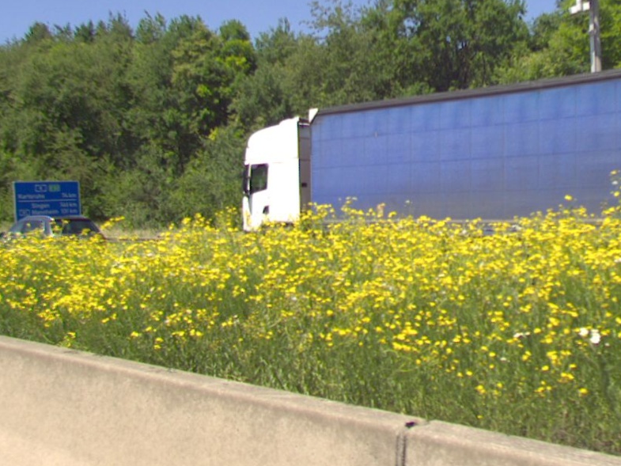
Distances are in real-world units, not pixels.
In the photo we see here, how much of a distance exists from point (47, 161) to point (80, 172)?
6.47 meters

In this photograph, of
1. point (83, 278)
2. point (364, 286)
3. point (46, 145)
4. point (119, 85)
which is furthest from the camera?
point (119, 85)

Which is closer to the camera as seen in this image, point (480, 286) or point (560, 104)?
point (480, 286)

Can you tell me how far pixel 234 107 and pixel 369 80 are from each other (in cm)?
1581

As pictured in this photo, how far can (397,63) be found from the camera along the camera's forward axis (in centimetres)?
4917

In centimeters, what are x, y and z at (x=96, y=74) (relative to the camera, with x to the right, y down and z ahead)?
(-1919, -1410, 7465)

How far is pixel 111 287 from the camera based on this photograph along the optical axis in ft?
16.1

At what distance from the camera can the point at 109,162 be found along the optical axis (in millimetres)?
75126

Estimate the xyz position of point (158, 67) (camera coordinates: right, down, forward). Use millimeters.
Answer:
(-11923, -12870, 64750)

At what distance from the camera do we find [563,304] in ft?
10.2

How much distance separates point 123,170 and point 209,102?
11.0m

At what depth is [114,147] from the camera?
76.8 metres

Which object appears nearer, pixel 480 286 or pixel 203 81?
pixel 480 286

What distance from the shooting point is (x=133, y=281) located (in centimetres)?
461

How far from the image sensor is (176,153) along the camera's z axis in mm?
71338

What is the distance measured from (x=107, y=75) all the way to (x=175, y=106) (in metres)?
15.5

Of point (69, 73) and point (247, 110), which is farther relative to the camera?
point (69, 73)

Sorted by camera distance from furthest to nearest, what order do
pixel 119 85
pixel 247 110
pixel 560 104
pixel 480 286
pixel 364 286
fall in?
1. pixel 119 85
2. pixel 247 110
3. pixel 560 104
4. pixel 364 286
5. pixel 480 286

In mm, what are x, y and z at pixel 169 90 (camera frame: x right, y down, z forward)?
(-11330, -11399, 66471)

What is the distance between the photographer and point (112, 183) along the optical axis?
213 ft

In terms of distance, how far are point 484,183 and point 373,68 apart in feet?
115

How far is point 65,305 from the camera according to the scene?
5520mm

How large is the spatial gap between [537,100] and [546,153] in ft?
3.19
